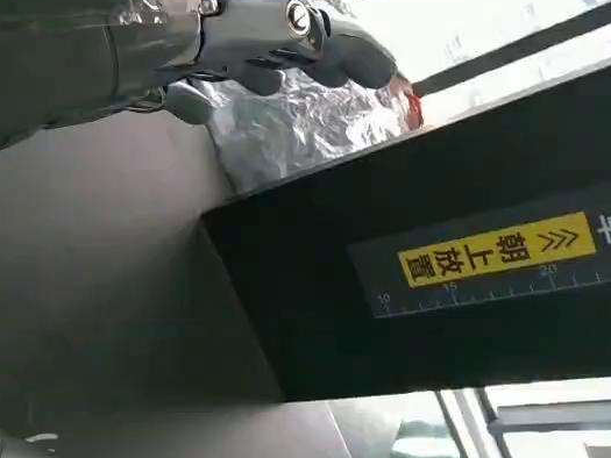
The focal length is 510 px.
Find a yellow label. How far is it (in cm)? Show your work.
Position in the image: (547, 241)
Opposite edges: (404, 272), (591, 232)
Span in the image = √((591 − 404)² + (272 − 232)²) = 191 px
Actual span ≈ 8.5 cm
Distance = focal length × actual span / span in the image = 510 × 8.5 / 191 = 22.7 cm
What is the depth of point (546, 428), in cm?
177.2
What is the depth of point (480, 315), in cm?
25.0
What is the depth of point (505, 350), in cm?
24.8
